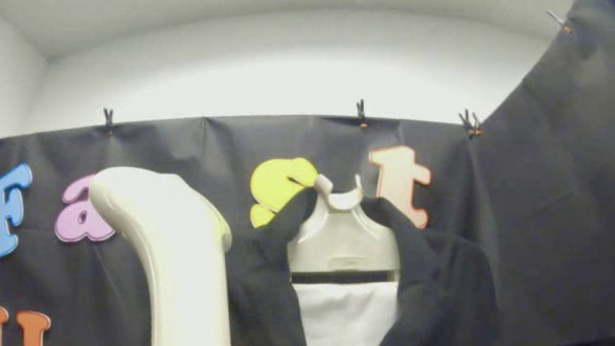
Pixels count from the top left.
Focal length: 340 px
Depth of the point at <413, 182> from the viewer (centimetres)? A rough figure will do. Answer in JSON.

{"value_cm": 95}

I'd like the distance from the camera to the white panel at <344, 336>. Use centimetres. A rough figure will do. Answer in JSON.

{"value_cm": 29}

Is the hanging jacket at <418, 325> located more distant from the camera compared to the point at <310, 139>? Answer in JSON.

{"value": false}

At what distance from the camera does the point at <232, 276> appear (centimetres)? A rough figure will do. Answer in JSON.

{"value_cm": 31}

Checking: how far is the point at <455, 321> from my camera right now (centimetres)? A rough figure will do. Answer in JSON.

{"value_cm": 29}

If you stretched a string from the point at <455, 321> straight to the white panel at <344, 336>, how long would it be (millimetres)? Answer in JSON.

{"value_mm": 123}

